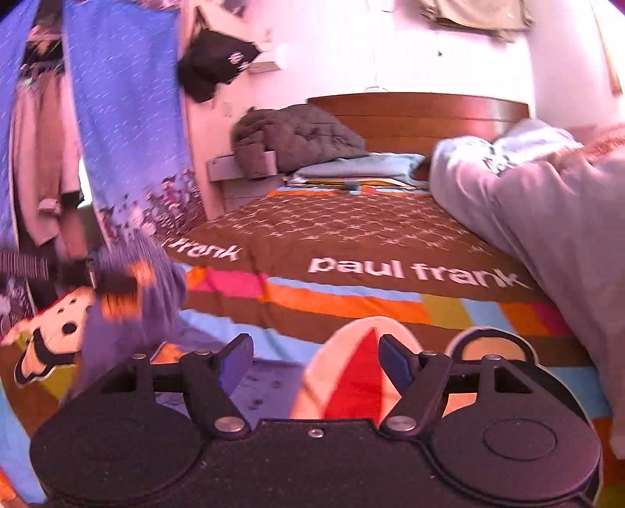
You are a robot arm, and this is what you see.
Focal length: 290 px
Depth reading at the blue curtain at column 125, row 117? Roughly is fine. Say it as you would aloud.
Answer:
Eighty-nine centimetres.
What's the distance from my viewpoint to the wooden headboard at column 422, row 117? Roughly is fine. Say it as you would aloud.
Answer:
One hundred fifty-three centimetres.
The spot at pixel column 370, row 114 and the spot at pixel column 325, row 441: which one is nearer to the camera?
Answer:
The spot at pixel column 325, row 441.
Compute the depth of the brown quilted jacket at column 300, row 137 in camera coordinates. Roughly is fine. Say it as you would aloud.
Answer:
One hundred forty-four centimetres.
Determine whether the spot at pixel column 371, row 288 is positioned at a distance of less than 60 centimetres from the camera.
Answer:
Yes.
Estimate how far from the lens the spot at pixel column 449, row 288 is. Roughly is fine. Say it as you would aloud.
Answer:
Forty-five centimetres.
